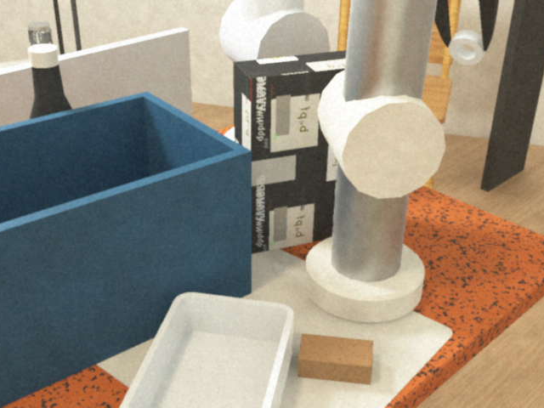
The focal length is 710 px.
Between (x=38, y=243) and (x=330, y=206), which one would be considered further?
(x=330, y=206)

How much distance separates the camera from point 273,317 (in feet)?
2.23

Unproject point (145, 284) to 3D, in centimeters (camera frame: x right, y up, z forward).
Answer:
(-11.9, -7.6, 66.8)

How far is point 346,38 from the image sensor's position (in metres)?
2.60

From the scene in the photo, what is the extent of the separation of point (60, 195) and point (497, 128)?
7.132ft

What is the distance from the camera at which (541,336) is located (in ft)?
6.67

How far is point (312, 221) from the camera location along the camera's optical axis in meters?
0.84

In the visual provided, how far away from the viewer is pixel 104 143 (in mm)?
799

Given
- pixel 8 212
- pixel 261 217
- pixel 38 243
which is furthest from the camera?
pixel 261 217

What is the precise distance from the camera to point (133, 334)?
68.4 cm

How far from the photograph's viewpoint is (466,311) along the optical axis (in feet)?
2.46

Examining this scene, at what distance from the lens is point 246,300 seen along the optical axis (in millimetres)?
682

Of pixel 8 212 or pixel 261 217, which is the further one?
pixel 261 217

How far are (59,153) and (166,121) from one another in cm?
11.9

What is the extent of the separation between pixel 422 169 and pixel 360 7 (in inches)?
6.20

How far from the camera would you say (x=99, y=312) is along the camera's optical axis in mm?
646

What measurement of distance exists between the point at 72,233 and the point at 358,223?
0.896ft

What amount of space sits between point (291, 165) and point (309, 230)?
0.312 ft

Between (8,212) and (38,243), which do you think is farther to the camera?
(8,212)

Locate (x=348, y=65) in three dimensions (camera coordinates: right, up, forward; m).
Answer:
(0.069, 0.126, 0.647)

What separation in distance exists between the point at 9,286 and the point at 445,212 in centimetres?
56.8

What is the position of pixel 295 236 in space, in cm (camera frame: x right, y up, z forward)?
(2.8, -3.9, 84.5)

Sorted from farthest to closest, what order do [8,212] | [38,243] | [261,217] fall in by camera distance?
[261,217]
[8,212]
[38,243]
